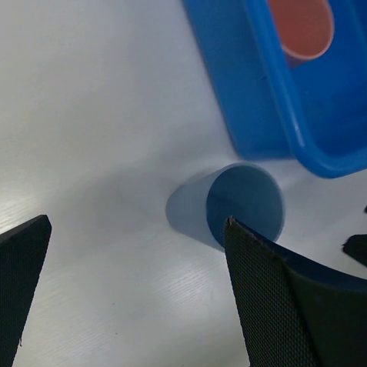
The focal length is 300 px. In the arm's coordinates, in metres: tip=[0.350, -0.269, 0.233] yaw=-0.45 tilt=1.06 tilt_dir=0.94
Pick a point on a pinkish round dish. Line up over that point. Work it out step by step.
Pinkish round dish: at (301, 27)
Spot straight below the gripper: (83, 226)
Gap right in the picture ≈ 0.201 m
Gap up in the picture ≈ 0.209 m
Picture right, in the arm's axes = (cos(yaw), sin(yaw)) = (cos(-0.45), sin(-0.45)) = (0.900, -0.435)
Picture up, in the arm's axes = (-sin(yaw), cos(yaw)) = (0.435, 0.900)
Move = gap right * picture right + gap up * picture up = 0.201 * (0.900, -0.435) + 0.209 * (0.435, 0.900) = (0.272, 0.101) m
New position = tip + move = (0.350, -0.269) + (0.272, 0.101) = (0.622, -0.168) m
Length of the move = sqrt(0.272^2 + 0.101^2) = 0.290 m
Already lined up (within 0.02 m)? 0.290 >= 0.02, so no
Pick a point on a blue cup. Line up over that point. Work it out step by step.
Blue cup: at (243, 204)
Spot straight below the gripper: (83, 226)
Gap right in the picture ≈ 0.163 m
Gap up in the picture ≈ 0.026 m
Picture right, in the arm's axes = (cos(yaw), sin(yaw)) = (cos(-0.45), sin(-0.45)) = (0.900, -0.435)
Picture up, in the arm's axes = (-sin(yaw), cos(yaw)) = (0.435, 0.900)
Move = gap right * picture right + gap up * picture up = 0.163 * (0.900, -0.435) + 0.026 * (0.435, 0.900) = (0.158, -0.048) m
New position = tip + move = (0.350, -0.269) + (0.158, -0.048) = (0.508, -0.317) m
Length of the move = sqrt(0.158^2 + (-0.048)^2) = 0.165 m
Already lined up (within 0.02 m)? 0.165 >= 0.02, so no
